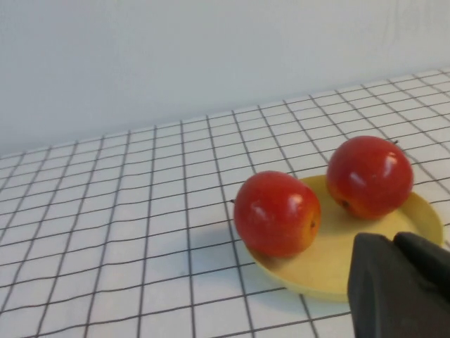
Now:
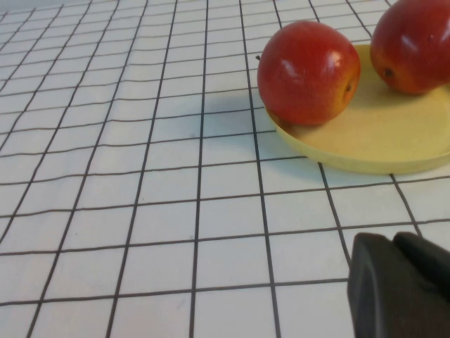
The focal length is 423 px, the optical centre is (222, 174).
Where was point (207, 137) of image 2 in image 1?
[195, 274]
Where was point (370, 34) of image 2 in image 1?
[326, 159]
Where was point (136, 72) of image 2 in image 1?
[124, 211]
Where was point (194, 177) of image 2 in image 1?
[188, 318]
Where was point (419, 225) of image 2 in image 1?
out of view
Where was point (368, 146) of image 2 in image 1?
[338, 273]
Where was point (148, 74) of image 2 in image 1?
[136, 212]
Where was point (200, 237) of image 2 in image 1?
out of view
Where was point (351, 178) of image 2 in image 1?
[328, 306]
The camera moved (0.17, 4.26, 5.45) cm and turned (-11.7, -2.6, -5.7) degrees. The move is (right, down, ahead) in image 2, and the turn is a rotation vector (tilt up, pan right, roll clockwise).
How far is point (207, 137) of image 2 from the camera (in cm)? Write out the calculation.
Match in image 1: (195, 274)
Lens distortion: small
Corrected for the turn = (195, 274) rotated by (11.7, 2.6, 5.7) degrees = (209, 184)
Disparity in y = 184 − 137 = 47 px
Pixels from centre = 184 − 174 = 10 px
Depth = (focal length × move down − pixels from centre × move ahead) ÷ disparity = (423 × 4.26 − 10 × 5.45) ÷ 47 = (1801.98 − 54.5) ÷ 47 = 1747.48 ÷ 47 = 37.2 cm
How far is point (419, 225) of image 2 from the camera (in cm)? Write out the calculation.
Match in image 1: out of view, so can't triangulate
Depth by eye ≈ 27.9 cm
